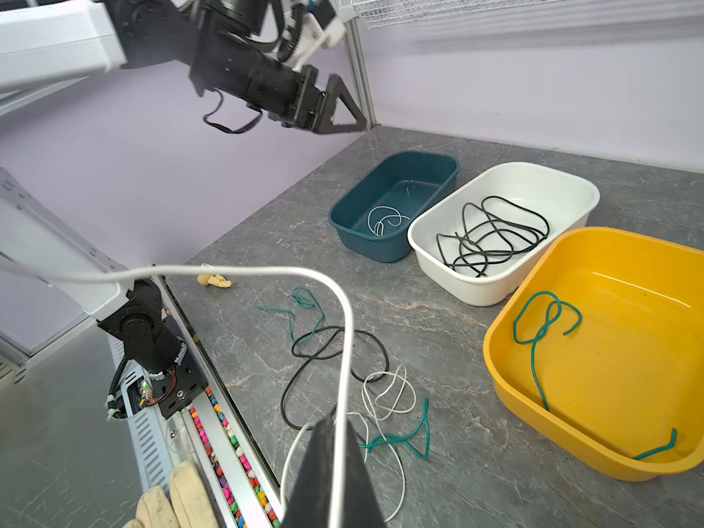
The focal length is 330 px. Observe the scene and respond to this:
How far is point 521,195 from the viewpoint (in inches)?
22.08

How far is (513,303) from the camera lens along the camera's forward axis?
37.0 cm

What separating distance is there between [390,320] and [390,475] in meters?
0.185

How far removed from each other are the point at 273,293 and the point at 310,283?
71mm

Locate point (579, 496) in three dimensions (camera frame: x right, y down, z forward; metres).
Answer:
(0.196, 0.189, 0.303)

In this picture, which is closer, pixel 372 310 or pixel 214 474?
pixel 214 474

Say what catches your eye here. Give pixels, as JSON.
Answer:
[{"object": "lifted white cable", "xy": [347, 340]}, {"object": "green cable", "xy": [534, 364]}]

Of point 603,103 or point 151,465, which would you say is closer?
point 151,465

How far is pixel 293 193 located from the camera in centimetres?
82.2

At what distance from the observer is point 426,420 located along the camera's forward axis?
1.223 feet

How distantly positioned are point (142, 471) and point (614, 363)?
0.572 metres

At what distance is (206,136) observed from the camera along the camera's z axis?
73.0 centimetres

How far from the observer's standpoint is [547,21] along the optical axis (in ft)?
1.899

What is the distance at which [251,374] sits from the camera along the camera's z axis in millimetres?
475

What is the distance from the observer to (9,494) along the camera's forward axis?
43.4 centimetres

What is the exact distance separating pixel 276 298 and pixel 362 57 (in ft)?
2.319

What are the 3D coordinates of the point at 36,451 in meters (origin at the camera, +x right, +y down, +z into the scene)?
(-0.482, 0.268, 0.472)

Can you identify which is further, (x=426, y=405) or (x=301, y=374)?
(x=301, y=374)
